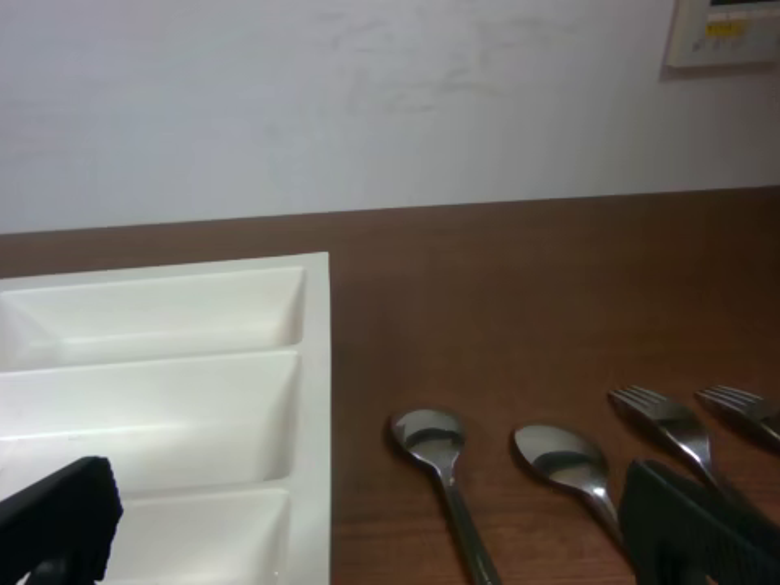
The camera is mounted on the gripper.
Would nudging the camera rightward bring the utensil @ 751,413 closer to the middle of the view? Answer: Yes.
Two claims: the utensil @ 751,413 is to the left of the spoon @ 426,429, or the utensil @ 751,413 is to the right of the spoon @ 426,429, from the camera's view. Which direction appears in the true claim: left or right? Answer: Right.
